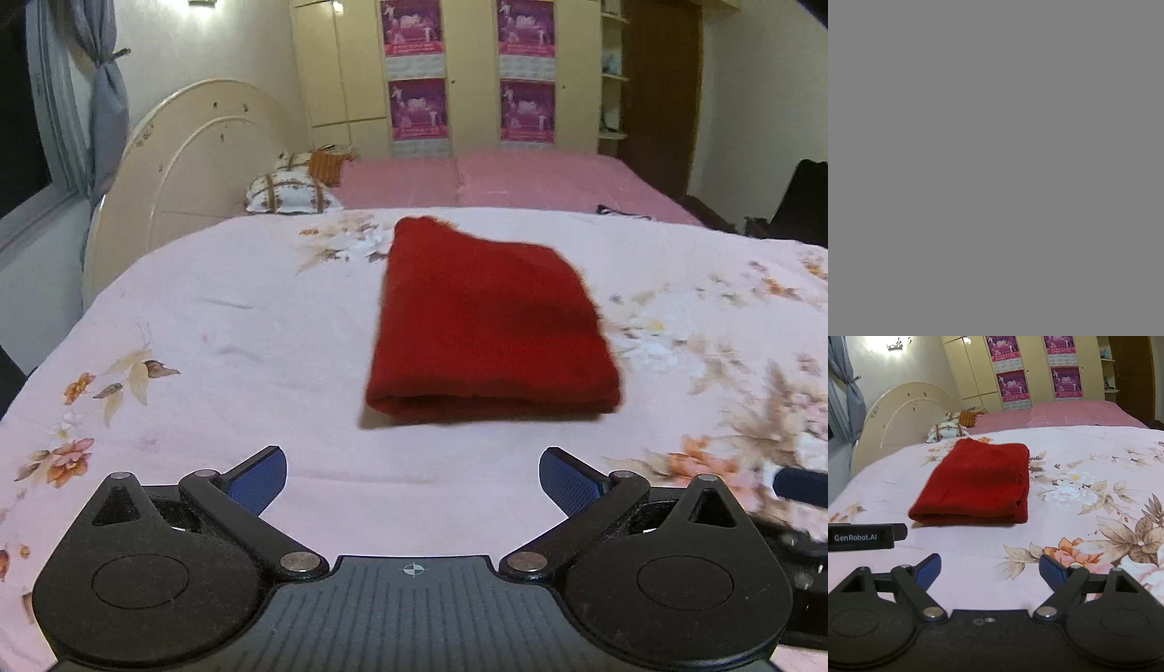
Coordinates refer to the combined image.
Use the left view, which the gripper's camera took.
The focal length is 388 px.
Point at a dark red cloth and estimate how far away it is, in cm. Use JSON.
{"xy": [487, 325], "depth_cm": 33.2}
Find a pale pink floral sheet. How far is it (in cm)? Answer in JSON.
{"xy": [233, 332], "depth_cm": 42.3}
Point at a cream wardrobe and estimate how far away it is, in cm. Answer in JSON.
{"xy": [466, 72], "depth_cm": 207.7}
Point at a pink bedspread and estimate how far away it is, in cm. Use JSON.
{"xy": [518, 180], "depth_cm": 149.0}
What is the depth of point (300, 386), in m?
0.35
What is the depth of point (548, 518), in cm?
24.1
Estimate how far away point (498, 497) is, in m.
0.26
